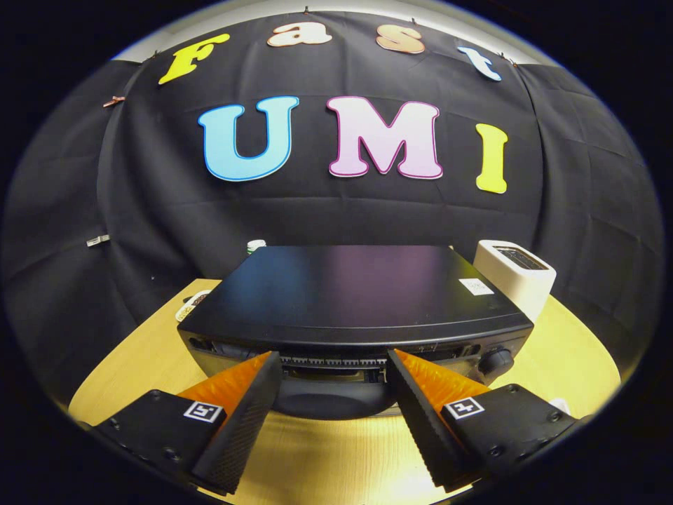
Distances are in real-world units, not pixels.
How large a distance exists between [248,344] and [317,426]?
7.59 inches

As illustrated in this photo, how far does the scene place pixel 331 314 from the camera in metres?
0.185

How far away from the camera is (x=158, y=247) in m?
0.656

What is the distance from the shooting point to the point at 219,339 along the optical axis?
15.4cm

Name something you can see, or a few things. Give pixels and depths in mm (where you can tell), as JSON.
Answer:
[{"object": "round knob", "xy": [496, 361], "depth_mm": 145}, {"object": "wooden table", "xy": [125, 364]}, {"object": "white toaster", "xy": [514, 276], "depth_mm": 332}, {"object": "black toaster oven", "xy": [350, 290], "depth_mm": 223}]

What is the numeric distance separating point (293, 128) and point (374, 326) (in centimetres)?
67.3

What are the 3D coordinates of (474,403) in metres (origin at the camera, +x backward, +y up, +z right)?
(-0.058, -0.068, 0.055)

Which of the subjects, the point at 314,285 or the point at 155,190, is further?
the point at 155,190

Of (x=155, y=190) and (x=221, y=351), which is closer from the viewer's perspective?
(x=221, y=351)

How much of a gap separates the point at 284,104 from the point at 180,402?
2.587ft

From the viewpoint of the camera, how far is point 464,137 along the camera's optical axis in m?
0.607

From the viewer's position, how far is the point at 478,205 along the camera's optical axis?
69.3 cm

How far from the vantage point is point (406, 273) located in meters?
0.259

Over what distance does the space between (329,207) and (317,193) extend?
0.062 meters

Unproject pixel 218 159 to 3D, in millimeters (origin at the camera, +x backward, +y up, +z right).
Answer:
(-606, 343, -373)

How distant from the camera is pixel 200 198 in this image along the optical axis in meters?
0.645

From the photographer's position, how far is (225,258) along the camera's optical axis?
71.8 centimetres
